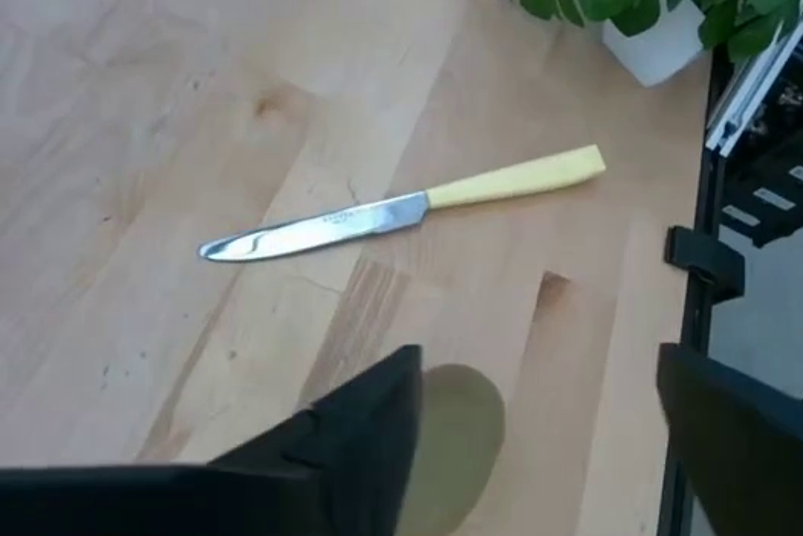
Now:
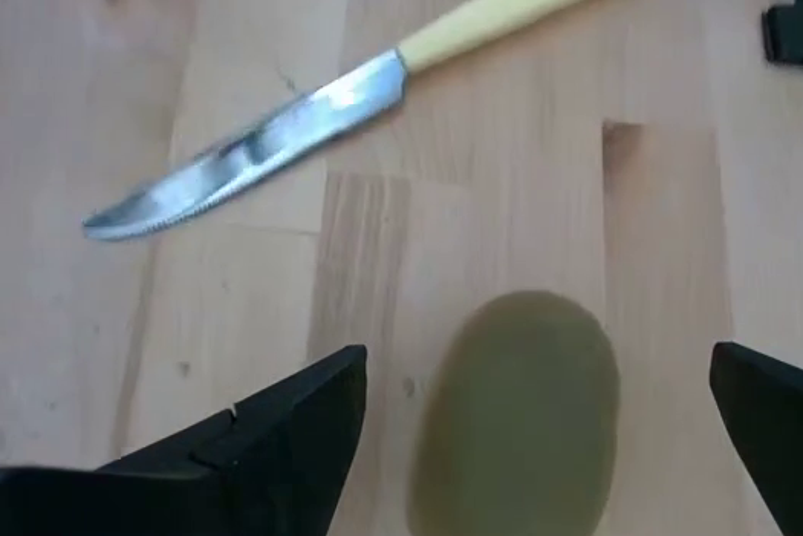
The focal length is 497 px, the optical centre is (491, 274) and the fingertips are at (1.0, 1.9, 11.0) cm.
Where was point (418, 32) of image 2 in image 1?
[442, 186]
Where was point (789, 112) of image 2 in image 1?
[670, 299]
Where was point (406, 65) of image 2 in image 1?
[429, 202]
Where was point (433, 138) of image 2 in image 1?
[432, 252]
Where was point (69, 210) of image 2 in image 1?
[190, 238]
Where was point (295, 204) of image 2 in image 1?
[333, 270]
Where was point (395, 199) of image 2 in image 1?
[397, 285]
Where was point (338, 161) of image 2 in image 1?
[369, 250]
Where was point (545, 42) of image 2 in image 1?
[519, 211]
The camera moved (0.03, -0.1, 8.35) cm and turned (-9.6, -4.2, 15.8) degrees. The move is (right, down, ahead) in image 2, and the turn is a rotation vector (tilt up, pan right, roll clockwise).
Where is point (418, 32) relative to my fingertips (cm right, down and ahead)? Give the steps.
In image 1: (442, 186)
Lens distortion: small
Corrected for the turn = (442, 186) rotated by (9.6, 4.2, -15.8) degrees = (442, 111)
Disparity in y = 111 - 32 = 79 px
Pixels from centre = 111 - 274 = -163 px
Depth = (focal length * move down - pixels from centre * move ahead) / disparity = (497 * (-0.1) - (-163) * 8.35) / 79 = (-49.7 - (-1361.05)) / 79 = 1311.35 / 79 = 16.6 cm
Right of the camera = (x - centre x) * depth / focal length = (418 - 491) * 16.6 / 497 = -2.4 cm
Down from the camera = (y - centre y) * depth / focal length = (32 - 274) * 16.6 / 497 = -8.1 cm
From the fingertips = (right, down, depth) - fingertips = (-2.4, -8.1, 16.6) - (1.0, 1.9, 11.0) = (-3.4, -10.0, 5.6) cm
Would closing now pinch that exact spot? no
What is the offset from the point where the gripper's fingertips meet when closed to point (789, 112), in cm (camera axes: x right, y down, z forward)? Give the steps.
In image 1: (670, 299)
Lens distortion: small
Corrected for the turn = (670, 299) rotated by (9.6, 4.2, -15.8) degrees = (703, 159)
Disparity in x = 703 - 789 = -86 px
Pixels from centre = 703 - 491 = 212 px
Depth = (focal length * move right - pixels from centre * move ahead) / disparity = (497 * 0.03 - 212 * 8.35) / (-86) = (14.91 - 1770.2) / (-86) = -1755.29 / (-86) = 20.4 cm
Right of the camera: about 12.4 cm
Down from the camera: about -6.8 cm
From the fingertips = (right, down, depth) - fingertips = (12.4, -6.8, 20.4) - (1.0, 1.9, 11.0) = (11.4, -8.7, 9.4) cm
Would closing now pinch that exact spot? no
